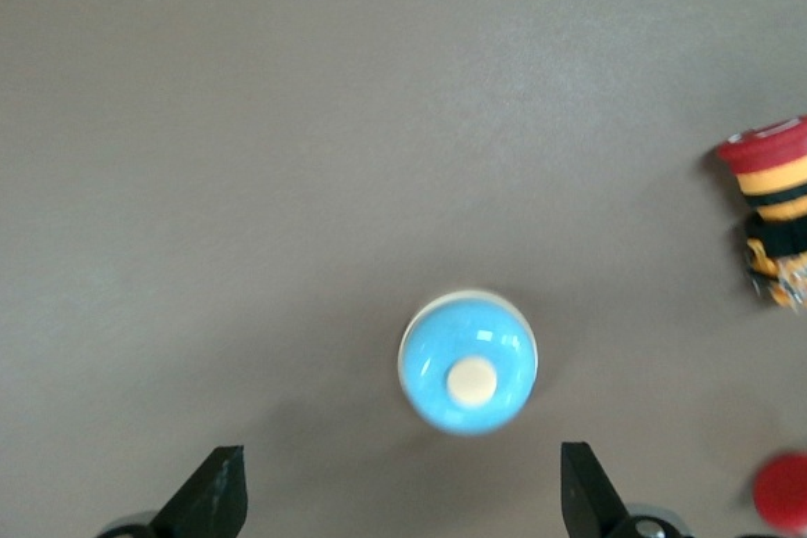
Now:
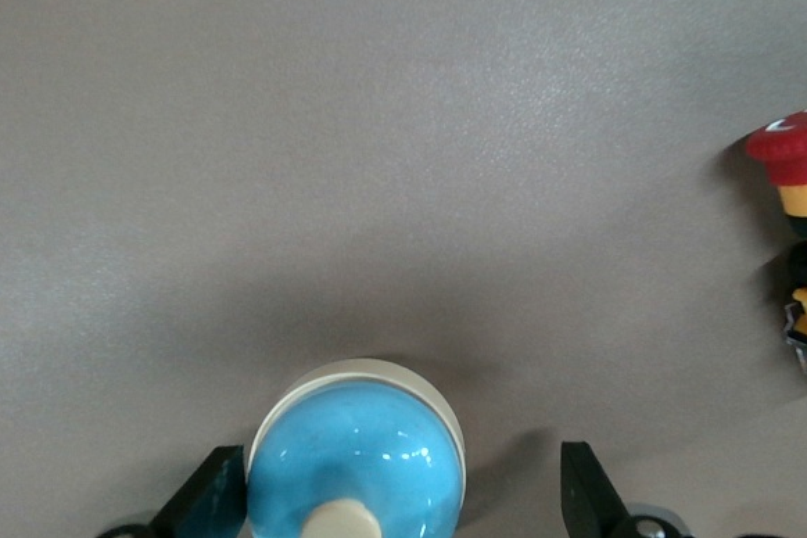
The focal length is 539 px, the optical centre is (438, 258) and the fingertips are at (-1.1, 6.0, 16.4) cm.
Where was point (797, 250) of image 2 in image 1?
[751, 216]
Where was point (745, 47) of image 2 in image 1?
[717, 89]
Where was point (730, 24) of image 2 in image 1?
[706, 74]
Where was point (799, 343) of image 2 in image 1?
[753, 275]
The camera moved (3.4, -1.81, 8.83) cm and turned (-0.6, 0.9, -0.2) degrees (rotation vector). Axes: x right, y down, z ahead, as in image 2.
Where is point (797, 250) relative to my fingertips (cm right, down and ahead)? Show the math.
Match in image 1: (751, 216)
Lens distortion: small
Corrected for the turn = (751, 216) rotated by (0.6, -0.9, 0.2) degrees = (740, 212)
Disparity in x = 740 − 797 = -57 px
Pixels from centre = 740 − 438 = 302 px
Depth = (focal length × move right − pixels from centre × move ahead) ÷ disparity = (539 × 3.4 − 302 × 8.83) ÷ (-57) = (1832.6 − 2666.66) ÷ (-57) = -834.06 ÷ (-57) = 14.6 cm
Right of the camera = (x − centre x) × depth ÷ focal length = (797 − 438) × 14.6 ÷ 539 = 9.7 cm
Down from the camera = (y − centre y) × depth ÷ focal length = (250 − 258) × 14.6 ÷ 539 = -0.2 cm
From the fingertips = (right, down, depth) − fingertips = (9.7, -0.2, 14.6) − (-1.1, 6.0, 16.4) = (10.8, -6.2, -1.8) cm
Would closing now pinch that exact spot? no
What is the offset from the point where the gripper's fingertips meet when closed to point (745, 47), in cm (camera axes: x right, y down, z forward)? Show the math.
Match in image 1: (717, 89)
Lens distortion: small
Corrected for the turn = (717, 89) rotated by (0.6, -0.9, 0.2) degrees = (708, 85)
Disparity in y = 85 − 47 = 38 px
Pixels from centre = 85 − 258 = -173 px
Depth = (focal length × move down − pixels from centre × move ahead) ÷ disparity = (539 × (-1.81) − (-173) × 8.83) ÷ 38 = (-975.59 − (-1527.59)) ÷ 38 = 552 ÷ 38 = 14.5 cm
Right of the camera = (x − centre x) × depth ÷ focal length = (745 − 438) × 14.5 ÷ 539 = 8.3 cm
Down from the camera = (y − centre y) × depth ÷ focal length = (47 − 258) × 14.5 ÷ 539 = -5.7 cm
From the fingertips = (right, down, depth) − fingertips = (8.3, -5.7, 14.5) − (-1.1, 6.0, 16.4) = (9.4, -11.7, -1.9) cm
Would closing now pinch that exact spot? no
